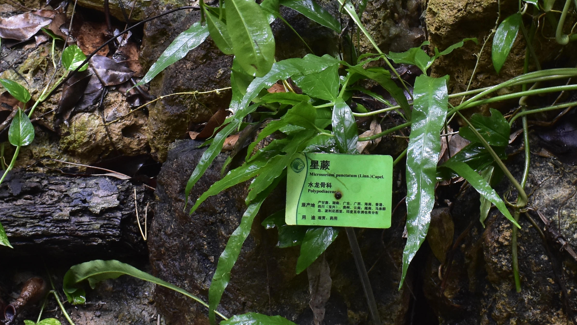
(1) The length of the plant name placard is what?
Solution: It measures roughly 10.3 cm.
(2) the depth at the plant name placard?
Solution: 104.7 cm.
